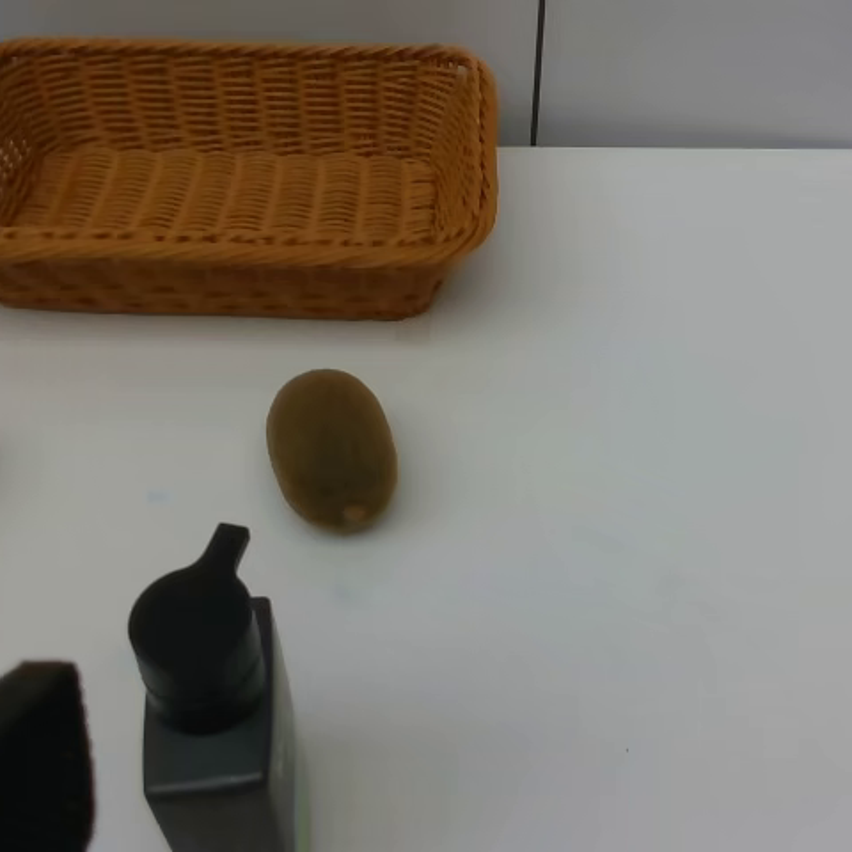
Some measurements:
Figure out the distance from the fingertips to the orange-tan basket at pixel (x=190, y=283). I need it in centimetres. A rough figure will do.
approximately 45 cm
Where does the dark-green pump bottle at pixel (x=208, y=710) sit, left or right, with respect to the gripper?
left
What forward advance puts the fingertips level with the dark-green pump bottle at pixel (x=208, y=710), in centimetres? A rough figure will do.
approximately 13 cm
